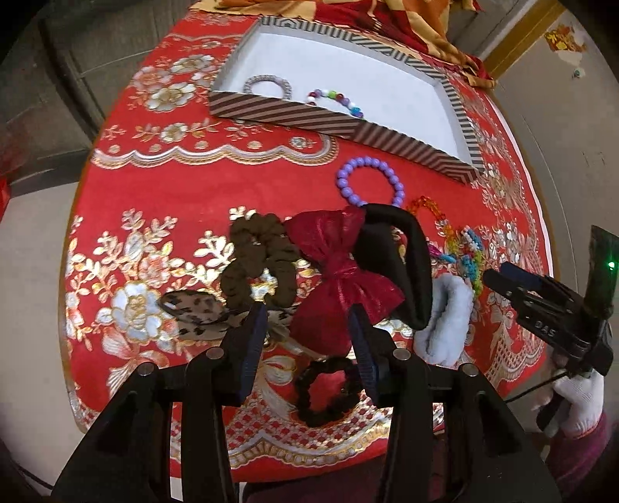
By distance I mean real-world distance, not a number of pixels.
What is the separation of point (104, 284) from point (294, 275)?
16.7 cm

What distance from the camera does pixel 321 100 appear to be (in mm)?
234

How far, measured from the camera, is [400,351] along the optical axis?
0.078m

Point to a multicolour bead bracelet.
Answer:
(336, 98)

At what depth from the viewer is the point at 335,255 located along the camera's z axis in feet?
0.559

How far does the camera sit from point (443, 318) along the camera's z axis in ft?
0.563

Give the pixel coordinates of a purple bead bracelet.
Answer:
(369, 181)

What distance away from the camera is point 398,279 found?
161mm

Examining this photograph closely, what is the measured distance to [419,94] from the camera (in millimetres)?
289

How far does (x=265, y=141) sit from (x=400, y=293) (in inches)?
7.06

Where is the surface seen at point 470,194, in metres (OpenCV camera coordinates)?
(0.221, -0.079, 0.260)

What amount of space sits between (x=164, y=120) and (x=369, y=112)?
237mm

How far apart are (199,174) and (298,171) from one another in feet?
0.293

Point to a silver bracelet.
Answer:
[267,83]

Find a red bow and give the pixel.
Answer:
(341, 266)

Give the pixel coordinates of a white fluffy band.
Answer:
(444, 321)

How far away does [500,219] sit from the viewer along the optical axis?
26.8cm

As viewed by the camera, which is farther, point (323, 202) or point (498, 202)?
point (498, 202)

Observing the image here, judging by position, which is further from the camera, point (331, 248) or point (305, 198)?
point (305, 198)

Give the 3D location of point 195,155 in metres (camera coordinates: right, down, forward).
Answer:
(-0.104, -0.091, 0.192)

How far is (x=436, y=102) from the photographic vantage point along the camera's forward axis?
296 mm

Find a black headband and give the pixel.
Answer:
(402, 255)
